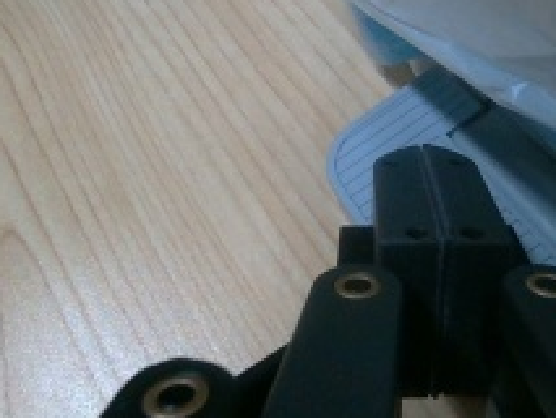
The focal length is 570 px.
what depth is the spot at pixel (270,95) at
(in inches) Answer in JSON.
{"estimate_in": 6.0}

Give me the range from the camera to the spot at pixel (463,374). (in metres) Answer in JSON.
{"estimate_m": 0.078}

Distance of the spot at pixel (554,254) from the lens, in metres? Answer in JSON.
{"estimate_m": 0.089}

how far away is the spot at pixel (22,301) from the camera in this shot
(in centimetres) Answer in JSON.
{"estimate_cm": 13.3}

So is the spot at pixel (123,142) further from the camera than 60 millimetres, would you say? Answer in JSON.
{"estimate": true}

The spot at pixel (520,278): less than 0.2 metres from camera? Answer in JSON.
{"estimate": true}

